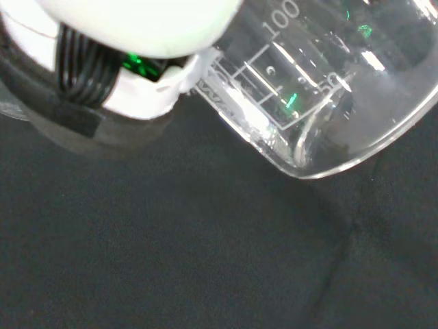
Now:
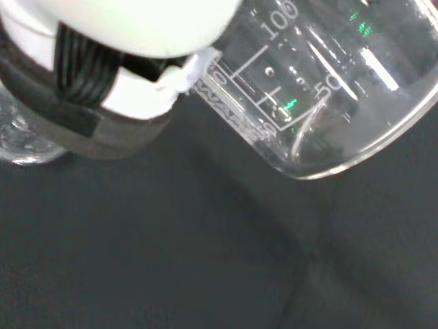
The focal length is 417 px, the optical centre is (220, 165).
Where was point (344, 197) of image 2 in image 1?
[386, 164]
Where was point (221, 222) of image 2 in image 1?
[250, 190]
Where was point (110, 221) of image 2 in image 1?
[130, 188]
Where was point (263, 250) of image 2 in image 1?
[299, 220]
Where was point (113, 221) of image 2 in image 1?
[134, 188]
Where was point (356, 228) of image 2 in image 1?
[402, 198]
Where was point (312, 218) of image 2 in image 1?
[351, 186]
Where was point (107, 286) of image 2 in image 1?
[129, 256]
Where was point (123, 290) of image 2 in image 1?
[147, 260]
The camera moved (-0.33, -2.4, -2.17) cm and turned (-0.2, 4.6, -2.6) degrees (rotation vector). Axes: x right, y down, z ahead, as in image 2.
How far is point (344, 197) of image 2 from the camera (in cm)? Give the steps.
Match in image 1: (386, 164)
Lens distortion: small
Without the rotation = (386, 164) rotated by (0.2, -4.6, 2.6) degrees = (348, 169)
Shift in y = 169 - 197 = -28 px
Pixels from centre = 169 - 165 = 4 px
Depth = (focal length × move down - pixels from centre × move ahead) / shift = (417 × (-2.4) - 4 × (-2.17)) / (-28) = (-1000.8 - (-8.68)) / (-28) = -992.12 / (-28) = 35.4 cm
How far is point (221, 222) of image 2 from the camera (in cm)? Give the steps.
Match in image 1: (250, 190)
Lens distortion: small
Without the rotation = (250, 190) rotated by (0.2, -4.6, 2.6) degrees = (215, 189)
Shift in y = 189 - 222 = -33 px
Pixels from centre = 189 - 165 = 24 px
Depth = (focal length × move down - pixels from centre × move ahead) / shift = (417 × (-2.4) - 24 × (-2.17)) / (-33) = (-1000.8 - (-52.08)) / (-33) = -948.72 / (-33) = 28.7 cm
